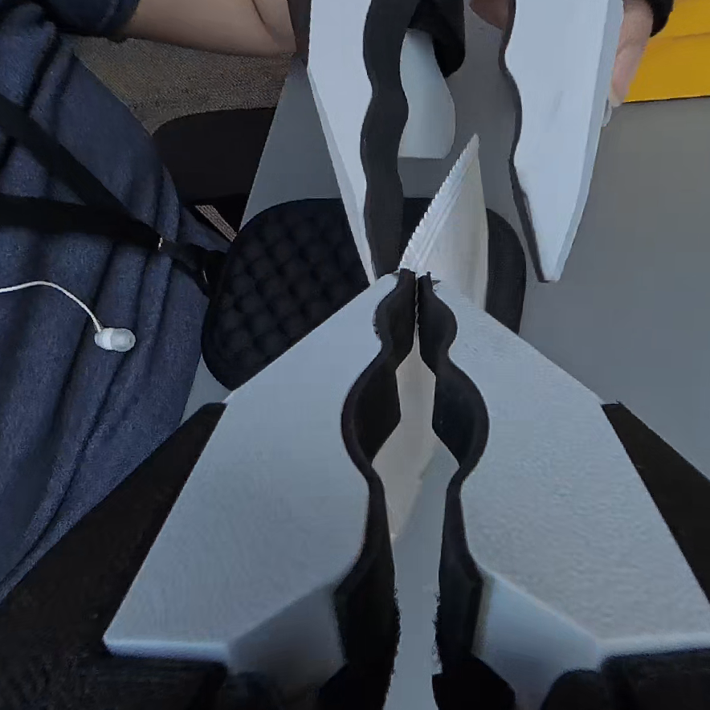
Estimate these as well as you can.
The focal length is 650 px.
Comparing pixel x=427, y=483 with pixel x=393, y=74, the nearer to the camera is pixel x=393, y=74.
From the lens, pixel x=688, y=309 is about 29.6 cm away.
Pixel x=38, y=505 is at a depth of 34.0 cm.
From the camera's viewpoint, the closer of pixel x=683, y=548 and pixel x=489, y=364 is pixel x=683, y=548.
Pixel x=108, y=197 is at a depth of 36.9 cm.
